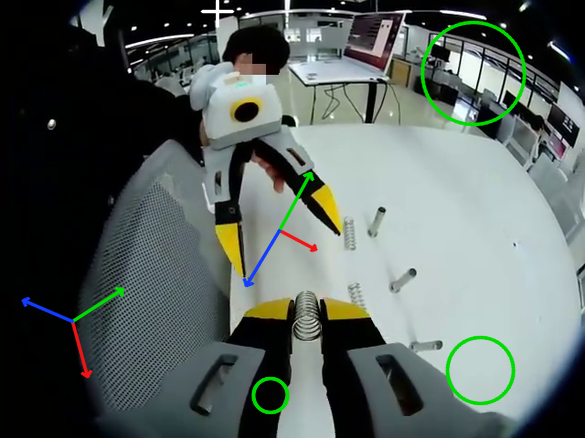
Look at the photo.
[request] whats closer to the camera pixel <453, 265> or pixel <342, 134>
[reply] Pixel <453, 265>.
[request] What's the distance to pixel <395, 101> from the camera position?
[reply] Approximately 2686 millimeters.
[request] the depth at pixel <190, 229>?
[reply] Approximately 243 millimeters.
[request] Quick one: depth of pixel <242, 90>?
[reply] Approximately 125 millimeters.
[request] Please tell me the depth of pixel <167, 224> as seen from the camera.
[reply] Approximately 207 millimeters.
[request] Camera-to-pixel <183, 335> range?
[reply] Approximately 169 millimeters.
